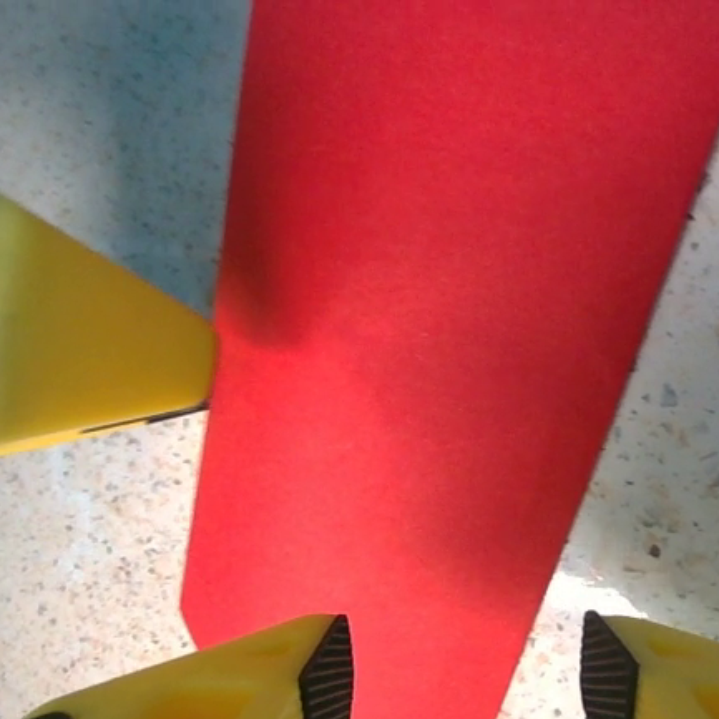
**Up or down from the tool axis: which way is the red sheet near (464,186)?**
Up.

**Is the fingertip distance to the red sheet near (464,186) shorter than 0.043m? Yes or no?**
No.

